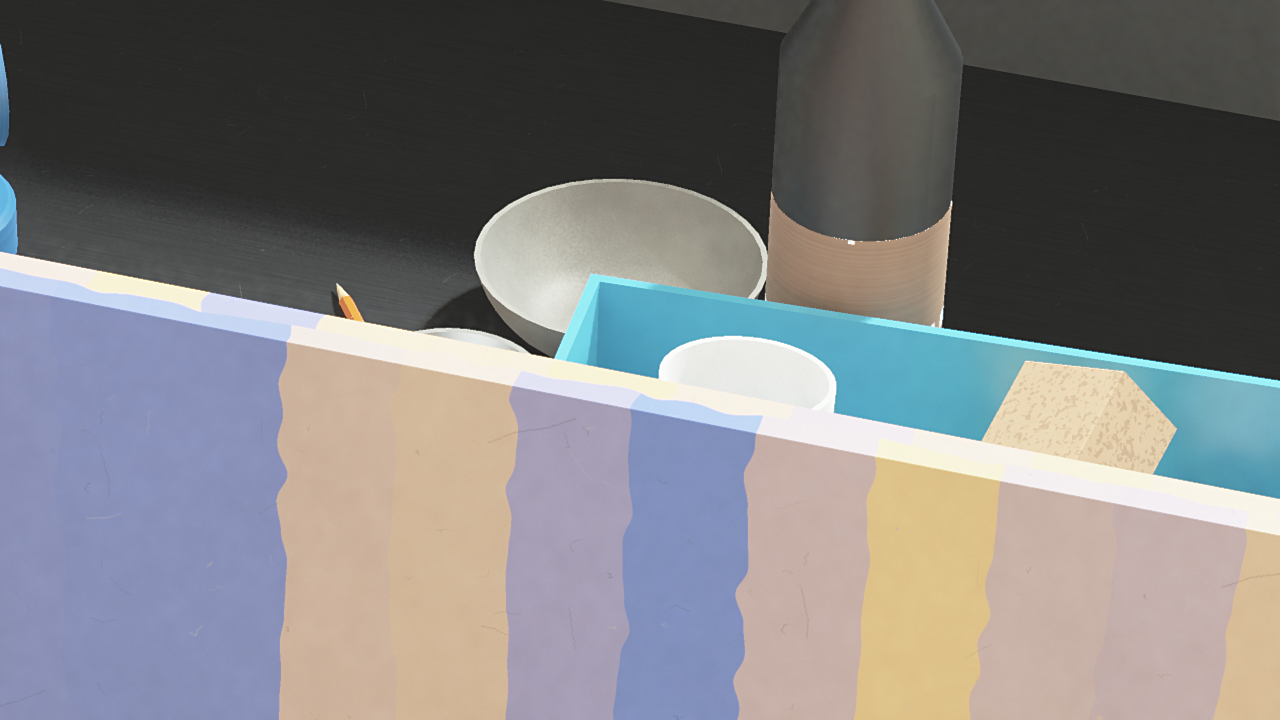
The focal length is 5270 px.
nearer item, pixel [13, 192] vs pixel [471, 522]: pixel [471, 522]
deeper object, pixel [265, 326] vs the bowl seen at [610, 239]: bowl seen at [610, 239]
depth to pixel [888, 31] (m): 2.48
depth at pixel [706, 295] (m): 2.55
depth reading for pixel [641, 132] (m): 2.89
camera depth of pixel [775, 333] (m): 2.55
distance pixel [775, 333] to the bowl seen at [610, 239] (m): 0.24
